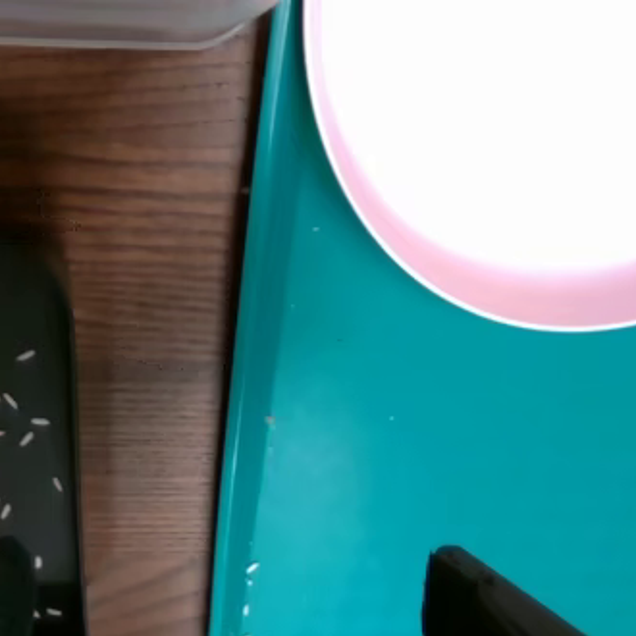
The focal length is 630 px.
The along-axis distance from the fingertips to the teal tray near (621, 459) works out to 13.5 centimeters.
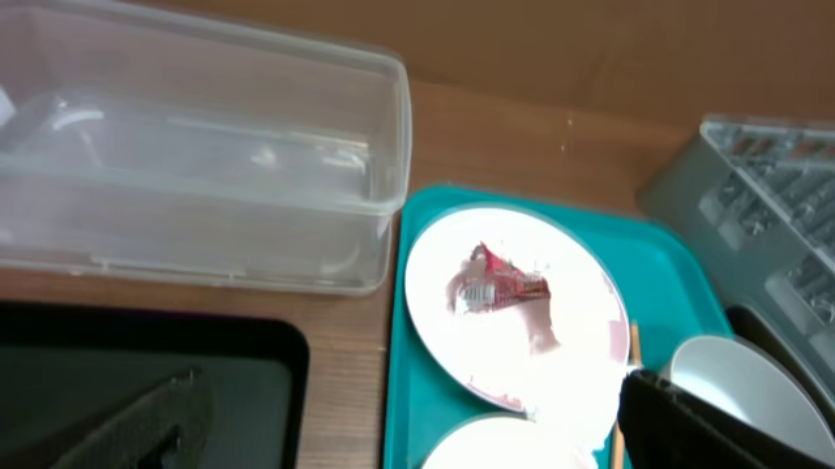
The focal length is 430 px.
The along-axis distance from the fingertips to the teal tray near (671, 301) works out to 26.1 centimeters.
